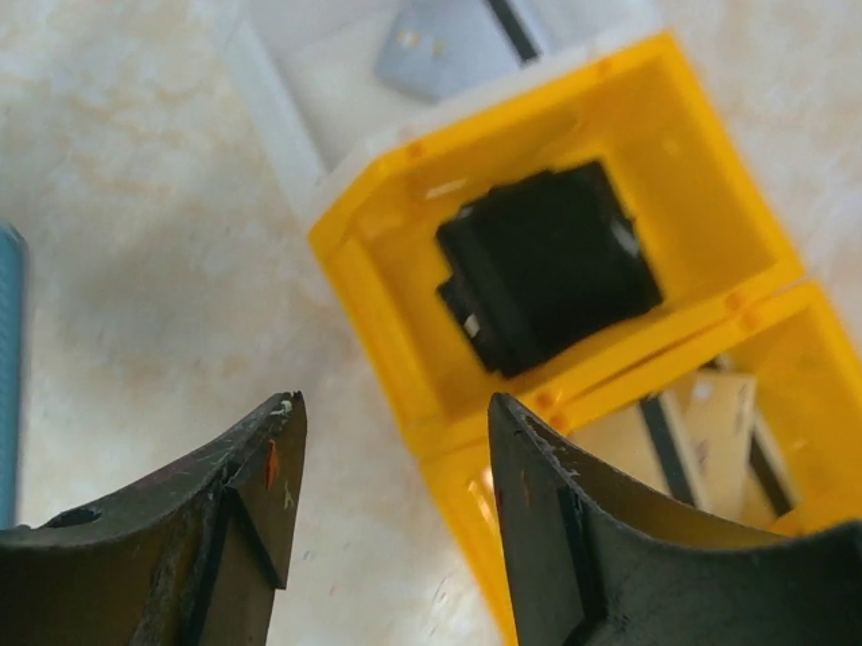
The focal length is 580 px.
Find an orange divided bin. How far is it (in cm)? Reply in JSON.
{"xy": [624, 115], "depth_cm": 28.4}
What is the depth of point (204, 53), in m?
0.33
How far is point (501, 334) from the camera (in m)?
0.30
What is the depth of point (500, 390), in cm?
29.9
